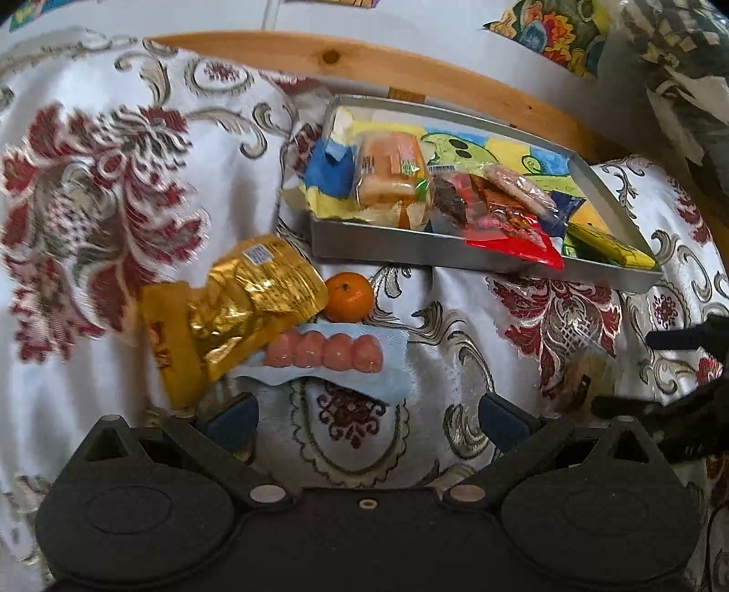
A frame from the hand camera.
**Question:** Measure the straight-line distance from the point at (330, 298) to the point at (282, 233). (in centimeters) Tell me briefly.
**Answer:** Measured point to point, the point at (330, 298) and the point at (282, 233) are 6.5 centimeters apart.

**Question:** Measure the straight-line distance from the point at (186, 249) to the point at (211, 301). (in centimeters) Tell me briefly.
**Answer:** Measured point to point, the point at (186, 249) and the point at (211, 301) are 3.7 centimeters apart.

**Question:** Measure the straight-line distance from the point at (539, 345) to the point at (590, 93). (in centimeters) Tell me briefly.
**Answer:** Measured point to point, the point at (539, 345) and the point at (590, 93) are 53.6 centimeters apart.

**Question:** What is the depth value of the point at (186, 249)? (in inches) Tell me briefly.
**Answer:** The point at (186, 249) appears at a camera distance of 6.6 inches.

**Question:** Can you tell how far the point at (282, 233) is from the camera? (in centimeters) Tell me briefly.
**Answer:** Seen from the camera, the point at (282, 233) lies at a depth of 24.0 centimeters.

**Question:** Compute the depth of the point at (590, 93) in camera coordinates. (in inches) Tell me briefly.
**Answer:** The distance between the lens and the point at (590, 93) is 16.5 inches.

